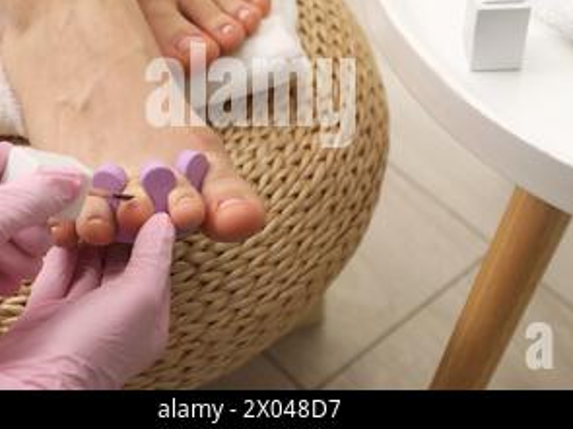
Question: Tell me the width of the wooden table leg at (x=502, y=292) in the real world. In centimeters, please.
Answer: roughly 3.9 centimeters

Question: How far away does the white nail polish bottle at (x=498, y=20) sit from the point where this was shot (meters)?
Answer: 1.076 meters or so.

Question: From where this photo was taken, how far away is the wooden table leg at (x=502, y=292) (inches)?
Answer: 49.9 inches.

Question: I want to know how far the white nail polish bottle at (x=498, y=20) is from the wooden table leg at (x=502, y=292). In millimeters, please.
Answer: Roughly 261 millimeters.

